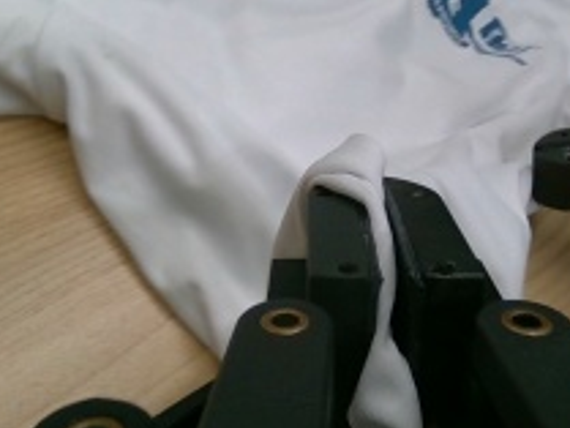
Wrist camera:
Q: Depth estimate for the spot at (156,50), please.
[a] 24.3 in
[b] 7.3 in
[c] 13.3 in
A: b
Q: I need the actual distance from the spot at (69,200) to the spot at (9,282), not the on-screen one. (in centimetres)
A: 2.6 cm
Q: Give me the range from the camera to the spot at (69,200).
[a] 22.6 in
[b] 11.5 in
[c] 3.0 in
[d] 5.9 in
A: d
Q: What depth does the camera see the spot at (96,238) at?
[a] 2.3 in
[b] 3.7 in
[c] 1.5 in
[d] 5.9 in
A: d
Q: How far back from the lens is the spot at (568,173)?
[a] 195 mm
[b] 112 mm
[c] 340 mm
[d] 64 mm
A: a
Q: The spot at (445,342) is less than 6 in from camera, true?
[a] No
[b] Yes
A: b
